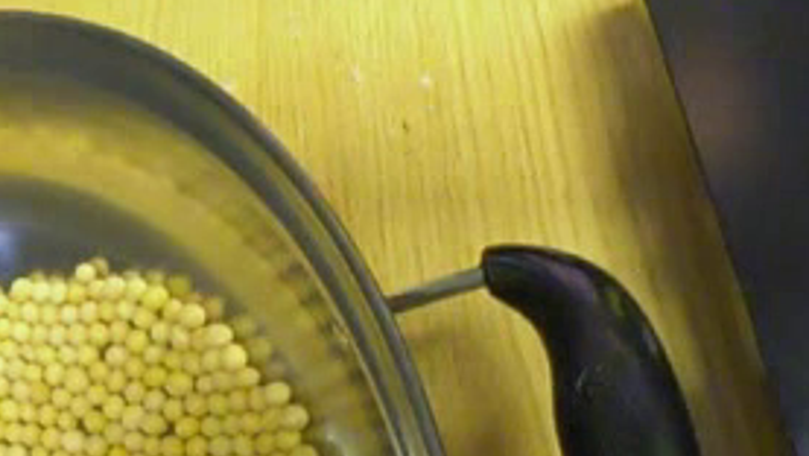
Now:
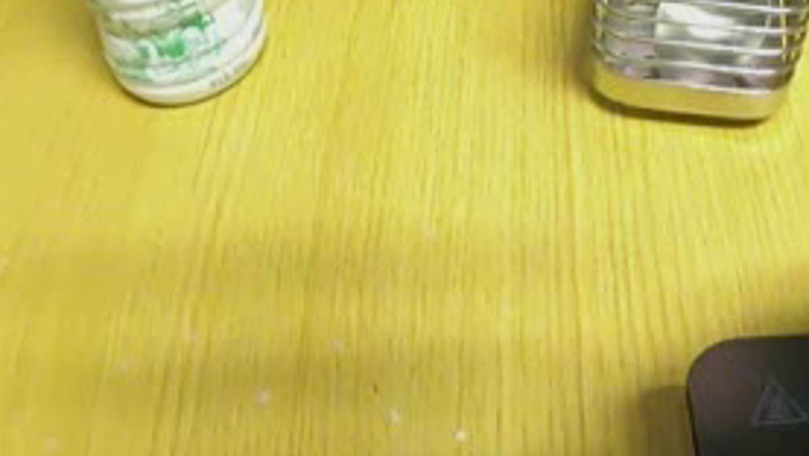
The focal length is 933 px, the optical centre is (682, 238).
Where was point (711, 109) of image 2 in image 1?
out of view
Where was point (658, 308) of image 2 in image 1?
out of view
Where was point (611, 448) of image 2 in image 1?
[575, 67]
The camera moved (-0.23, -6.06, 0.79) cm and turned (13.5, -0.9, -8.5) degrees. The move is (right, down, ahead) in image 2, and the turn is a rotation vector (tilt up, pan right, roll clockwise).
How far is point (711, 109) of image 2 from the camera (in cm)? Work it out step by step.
Same point in image 1: out of view, so can't triangulate
Depth ≈ 32.1 cm
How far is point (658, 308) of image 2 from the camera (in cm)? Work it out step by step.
Same point in image 1: out of view, so can't triangulate
Depth ≈ 28.0 cm
